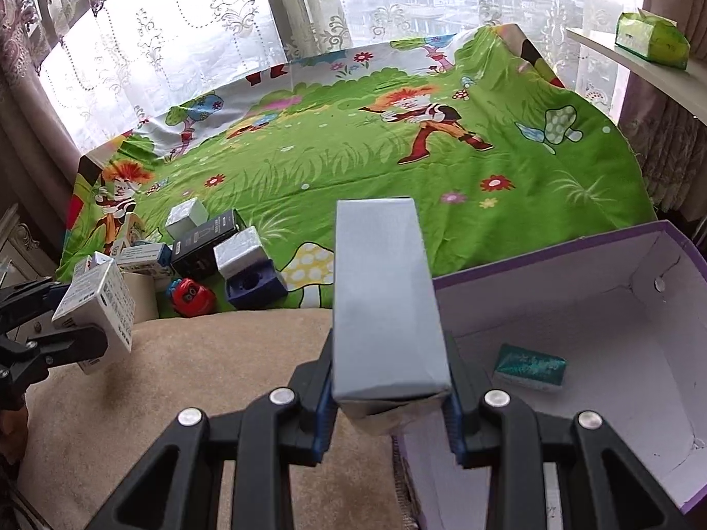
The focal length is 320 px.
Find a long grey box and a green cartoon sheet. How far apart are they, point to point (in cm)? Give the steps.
Long grey box: pixel (382, 300), depth ≈ 10.1 cm
Green cartoon sheet: pixel (387, 161), depth ≈ 36.8 cm
Gap across the image ≈ 12.6 cm
Depth gap = 36.8 − 10.1 = 26.7 cm
Straight-line distance = √(gap across the image² + depth gap²) = √(12.6² + 26.7²) = 29.5 cm
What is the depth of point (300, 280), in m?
0.271
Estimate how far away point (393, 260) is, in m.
0.112
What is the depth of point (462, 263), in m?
0.252
